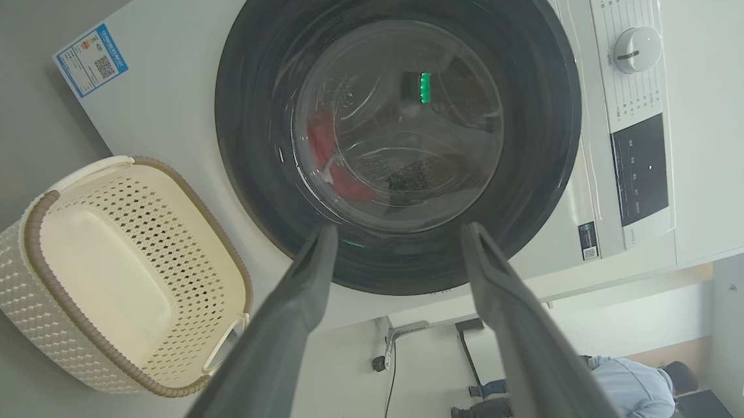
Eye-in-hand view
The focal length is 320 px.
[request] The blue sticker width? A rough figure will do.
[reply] 6 centimeters.
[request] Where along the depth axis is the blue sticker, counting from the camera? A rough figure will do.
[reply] 40 centimeters.
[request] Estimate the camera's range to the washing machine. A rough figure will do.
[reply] 44 centimeters.
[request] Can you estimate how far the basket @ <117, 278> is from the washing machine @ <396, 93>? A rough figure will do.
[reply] 47 centimeters.
